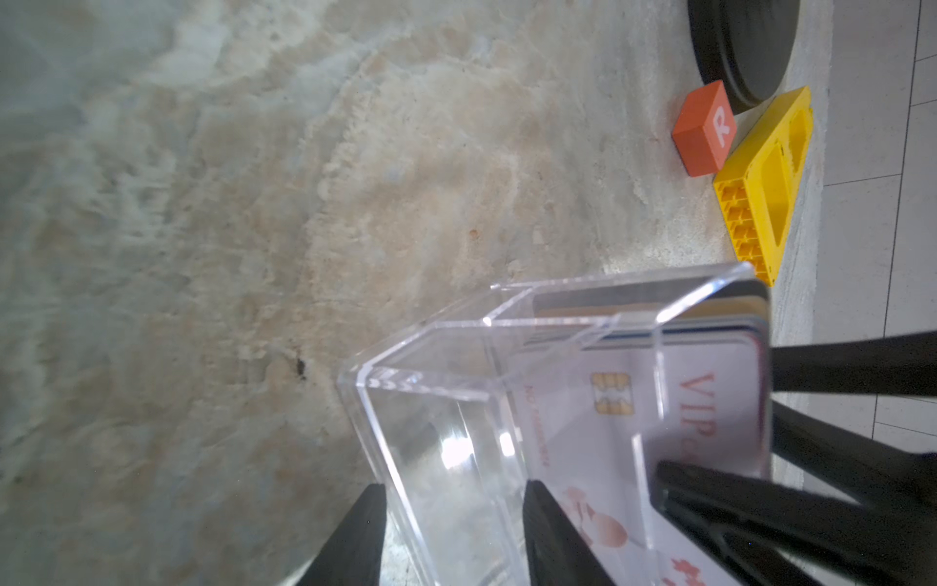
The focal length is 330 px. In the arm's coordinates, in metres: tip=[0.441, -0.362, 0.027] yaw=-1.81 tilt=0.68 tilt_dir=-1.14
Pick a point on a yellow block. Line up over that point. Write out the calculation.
Yellow block: pixel (756, 184)
Where the gripper would land: (430, 478)
Offset right in the picture ≈ 0.250 m
Offset up in the picture ≈ 0.121 m
Picture right, in the arm's axes = (cos(yaw), sin(yaw)) = (cos(-1.81), sin(-1.81)) = (-0.237, -0.972)
Picture up, in the arm's axes = (-sin(yaw), cos(yaw)) = (0.972, -0.237)
Move = offset right · picture right + offset up · picture up = 0.250 · (-0.237, -0.972) + 0.121 · (0.972, -0.237) = (0.058, -0.272) m
New position = tip + move = (0.441, -0.362) + (0.058, -0.272) = (0.499, -0.634) m
Distance to move = √(0.058² + (-0.272)²) = 0.278 m
Lined up already (within 0.02 m)? 0.278 ≥ 0.02, so no
